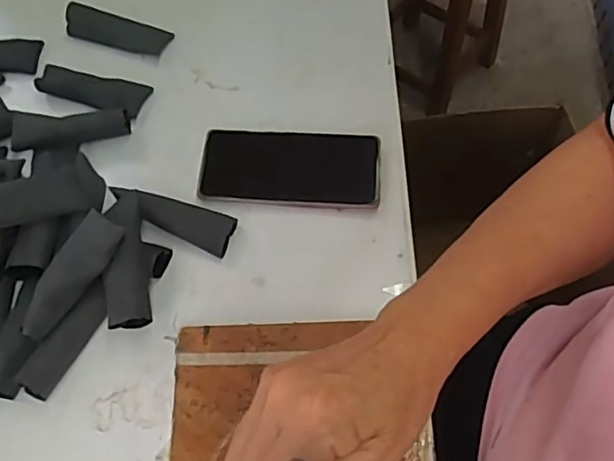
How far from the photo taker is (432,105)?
1.525 m

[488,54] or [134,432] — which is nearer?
[134,432]

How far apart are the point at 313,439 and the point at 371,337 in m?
0.067

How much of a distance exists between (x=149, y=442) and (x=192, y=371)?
0.193 ft

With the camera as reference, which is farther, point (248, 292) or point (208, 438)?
point (248, 292)

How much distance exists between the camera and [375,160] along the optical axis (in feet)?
1.804

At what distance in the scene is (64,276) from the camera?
449 mm

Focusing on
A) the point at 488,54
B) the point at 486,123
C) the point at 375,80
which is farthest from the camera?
the point at 488,54

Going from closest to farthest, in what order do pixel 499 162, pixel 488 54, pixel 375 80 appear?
pixel 375 80 < pixel 499 162 < pixel 488 54

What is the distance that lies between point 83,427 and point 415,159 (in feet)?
2.488

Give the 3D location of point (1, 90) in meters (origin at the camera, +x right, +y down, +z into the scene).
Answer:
(-0.312, -0.143, 0.605)

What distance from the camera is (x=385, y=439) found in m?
0.252

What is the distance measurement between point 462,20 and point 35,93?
3.734 ft

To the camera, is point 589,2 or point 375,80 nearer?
point 375,80

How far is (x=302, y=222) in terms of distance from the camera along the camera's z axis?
529 mm

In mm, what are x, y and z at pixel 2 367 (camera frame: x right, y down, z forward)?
(-226, 102, 441)

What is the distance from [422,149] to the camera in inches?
40.87

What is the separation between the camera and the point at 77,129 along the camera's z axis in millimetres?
543

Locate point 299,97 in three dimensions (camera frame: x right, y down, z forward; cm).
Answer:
(-0.8, -13.0, 58.3)

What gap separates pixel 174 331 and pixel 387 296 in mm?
174

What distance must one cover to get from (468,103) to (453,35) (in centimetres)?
18.5

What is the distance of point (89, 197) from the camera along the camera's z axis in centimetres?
49.2

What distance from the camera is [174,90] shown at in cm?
59.6
